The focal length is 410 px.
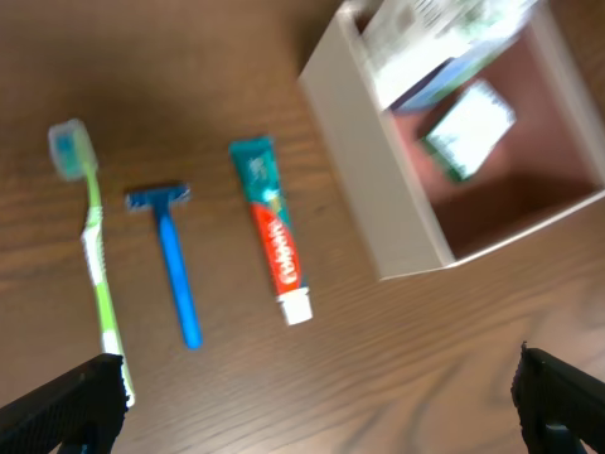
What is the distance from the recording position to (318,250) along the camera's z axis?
0.329 metres

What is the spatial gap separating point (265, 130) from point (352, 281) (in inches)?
5.60

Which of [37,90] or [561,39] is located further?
[561,39]

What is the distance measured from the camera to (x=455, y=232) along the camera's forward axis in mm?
372

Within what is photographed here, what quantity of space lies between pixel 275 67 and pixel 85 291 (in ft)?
0.755

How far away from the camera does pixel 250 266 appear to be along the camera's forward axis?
309mm

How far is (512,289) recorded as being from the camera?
381 millimetres

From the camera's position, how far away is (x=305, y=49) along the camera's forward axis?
36.5 centimetres

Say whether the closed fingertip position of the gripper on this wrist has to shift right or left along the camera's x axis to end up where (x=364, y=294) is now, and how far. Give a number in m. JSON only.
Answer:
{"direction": "right", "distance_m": 0.050}

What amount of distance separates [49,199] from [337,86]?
214 millimetres

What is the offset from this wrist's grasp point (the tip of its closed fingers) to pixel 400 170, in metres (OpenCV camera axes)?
(0.062, -0.070, 0.167)

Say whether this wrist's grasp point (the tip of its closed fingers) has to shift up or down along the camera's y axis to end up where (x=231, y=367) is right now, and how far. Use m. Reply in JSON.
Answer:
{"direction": "down", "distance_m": 0.065}

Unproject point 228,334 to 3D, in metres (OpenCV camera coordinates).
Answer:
(-0.053, 0.077, 0.294)

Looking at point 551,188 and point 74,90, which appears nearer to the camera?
point 74,90

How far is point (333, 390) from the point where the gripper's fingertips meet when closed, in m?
0.233

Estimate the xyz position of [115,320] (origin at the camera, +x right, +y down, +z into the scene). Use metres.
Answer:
(-0.124, 0.062, 0.273)

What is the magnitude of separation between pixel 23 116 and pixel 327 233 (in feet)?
0.762

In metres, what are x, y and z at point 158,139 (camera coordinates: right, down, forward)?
(-0.108, -0.065, 0.308)

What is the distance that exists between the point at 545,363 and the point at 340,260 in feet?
0.845

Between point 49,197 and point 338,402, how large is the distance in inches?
9.90

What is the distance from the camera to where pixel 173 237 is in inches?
10.99

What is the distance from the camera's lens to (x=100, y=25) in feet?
1.023

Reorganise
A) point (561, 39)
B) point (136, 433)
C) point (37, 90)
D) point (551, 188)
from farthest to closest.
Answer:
point (561, 39) > point (551, 188) > point (37, 90) > point (136, 433)

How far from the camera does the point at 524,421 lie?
0.079 metres

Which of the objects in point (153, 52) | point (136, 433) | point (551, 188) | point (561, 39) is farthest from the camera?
point (561, 39)

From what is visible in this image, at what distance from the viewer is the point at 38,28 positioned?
0.977 ft

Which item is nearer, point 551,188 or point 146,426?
point 146,426
